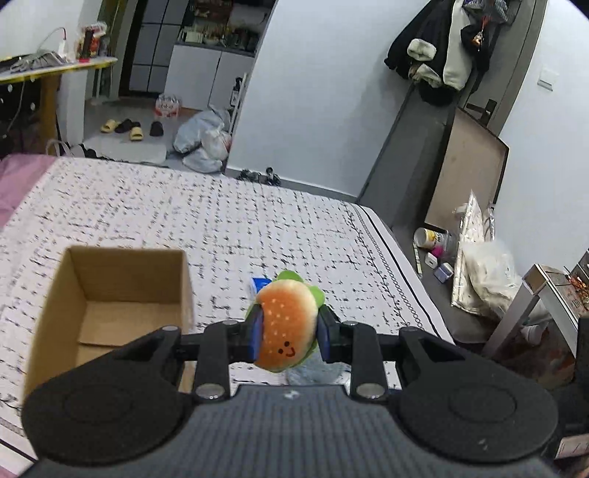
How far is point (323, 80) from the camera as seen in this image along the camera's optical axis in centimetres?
131.3

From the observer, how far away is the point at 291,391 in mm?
60

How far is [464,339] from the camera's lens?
512 millimetres

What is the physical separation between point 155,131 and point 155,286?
6.417ft

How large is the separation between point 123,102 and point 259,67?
2.039 metres

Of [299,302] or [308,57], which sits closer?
[299,302]

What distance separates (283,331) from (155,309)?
10.20 inches

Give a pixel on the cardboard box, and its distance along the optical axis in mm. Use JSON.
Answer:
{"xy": [110, 302], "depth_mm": 301}

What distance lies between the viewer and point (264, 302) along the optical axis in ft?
0.440

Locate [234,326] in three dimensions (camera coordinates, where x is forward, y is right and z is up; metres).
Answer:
(0.102, -0.022, -0.032)

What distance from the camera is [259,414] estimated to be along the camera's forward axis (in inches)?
2.04

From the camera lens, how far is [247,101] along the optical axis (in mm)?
1348

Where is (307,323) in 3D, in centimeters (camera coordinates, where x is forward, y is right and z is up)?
(12.8, 0.8, -3.7)

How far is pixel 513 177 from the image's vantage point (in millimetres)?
747

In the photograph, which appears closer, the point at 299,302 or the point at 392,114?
the point at 299,302

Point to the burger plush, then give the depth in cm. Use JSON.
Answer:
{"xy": [285, 327], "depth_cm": 12.6}

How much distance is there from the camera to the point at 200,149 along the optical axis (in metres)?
1.567

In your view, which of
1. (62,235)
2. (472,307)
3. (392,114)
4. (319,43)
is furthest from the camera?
(392,114)

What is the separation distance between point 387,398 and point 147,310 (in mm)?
331
